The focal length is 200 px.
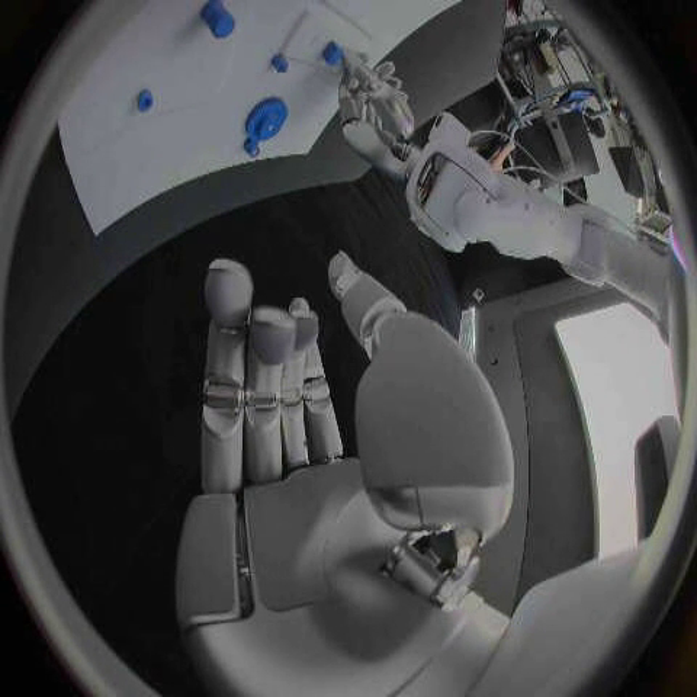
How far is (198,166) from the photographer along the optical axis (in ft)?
0.560

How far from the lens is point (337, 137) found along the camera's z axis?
337 millimetres

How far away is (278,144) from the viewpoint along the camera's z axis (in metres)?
0.247

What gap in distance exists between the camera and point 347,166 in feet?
1.700

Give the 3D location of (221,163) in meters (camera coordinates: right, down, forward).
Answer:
(-0.175, -0.213, 0.199)

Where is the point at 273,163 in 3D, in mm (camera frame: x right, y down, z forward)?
(-132, -281, 293)

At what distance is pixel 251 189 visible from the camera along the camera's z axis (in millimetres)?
322

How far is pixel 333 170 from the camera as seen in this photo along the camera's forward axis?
0.487 meters

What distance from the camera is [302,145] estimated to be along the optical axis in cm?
29.2

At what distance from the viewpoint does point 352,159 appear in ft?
1.575

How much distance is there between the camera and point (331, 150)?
377 millimetres
